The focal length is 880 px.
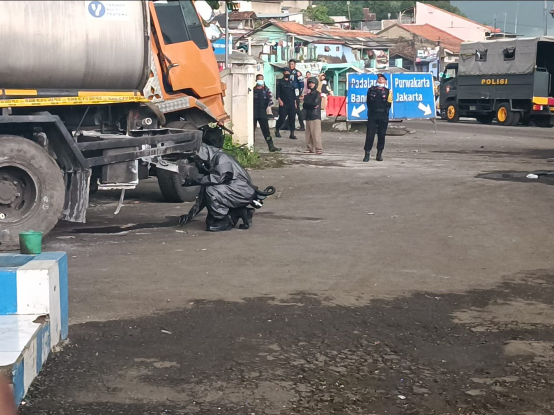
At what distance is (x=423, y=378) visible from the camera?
5.14 metres

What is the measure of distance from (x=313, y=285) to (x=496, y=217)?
4490 millimetres

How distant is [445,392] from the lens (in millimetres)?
4923

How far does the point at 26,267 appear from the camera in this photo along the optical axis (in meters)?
5.03

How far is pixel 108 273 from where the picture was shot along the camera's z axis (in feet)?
24.8

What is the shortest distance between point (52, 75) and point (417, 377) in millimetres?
5299

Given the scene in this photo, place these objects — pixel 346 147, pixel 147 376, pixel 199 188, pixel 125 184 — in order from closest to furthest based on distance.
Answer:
pixel 147 376 → pixel 125 184 → pixel 199 188 → pixel 346 147

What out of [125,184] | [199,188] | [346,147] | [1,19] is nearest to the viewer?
[1,19]

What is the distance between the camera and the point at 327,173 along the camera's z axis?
15.9 meters

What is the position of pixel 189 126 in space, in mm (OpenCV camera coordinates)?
(-1120, -1038, 11243)

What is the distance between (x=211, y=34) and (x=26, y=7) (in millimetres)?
12862

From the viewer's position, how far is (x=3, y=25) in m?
8.32

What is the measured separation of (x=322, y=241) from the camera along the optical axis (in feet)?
30.4

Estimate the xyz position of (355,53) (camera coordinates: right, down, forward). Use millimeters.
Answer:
(5326, -10494, 59994)

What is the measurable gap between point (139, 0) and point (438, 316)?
4.91 metres

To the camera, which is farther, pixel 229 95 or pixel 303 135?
pixel 303 135

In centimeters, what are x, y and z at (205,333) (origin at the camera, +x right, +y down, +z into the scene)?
(-47, 83, 582)

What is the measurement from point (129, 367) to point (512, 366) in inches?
91.5

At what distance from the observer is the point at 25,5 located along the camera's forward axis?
331 inches

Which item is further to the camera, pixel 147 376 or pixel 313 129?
pixel 313 129

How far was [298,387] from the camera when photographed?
4.85 metres

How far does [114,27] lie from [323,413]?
5.72 meters
